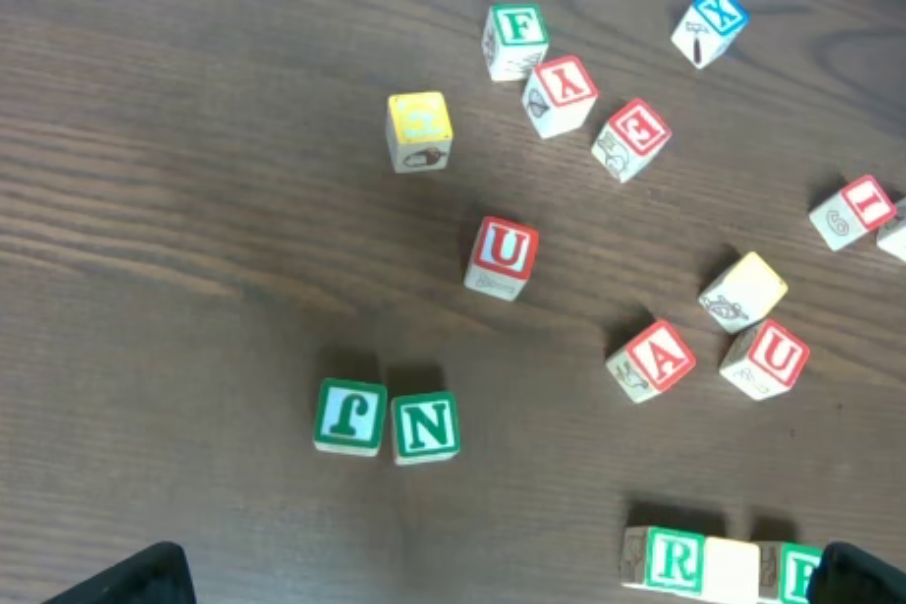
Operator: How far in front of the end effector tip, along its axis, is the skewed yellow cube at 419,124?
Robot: Approx. 29.0 centimeters
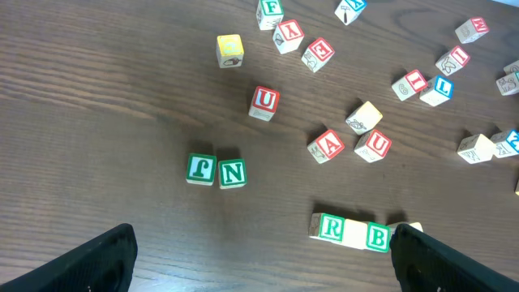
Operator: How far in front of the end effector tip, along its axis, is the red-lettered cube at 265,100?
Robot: Approx. 25.1 centimeters
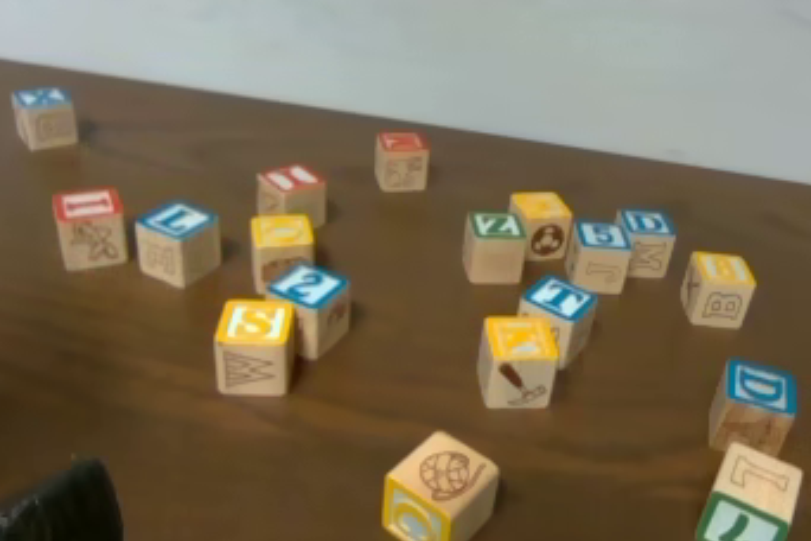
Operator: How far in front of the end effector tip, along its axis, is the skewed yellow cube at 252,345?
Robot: Approx. 20.4 centimeters
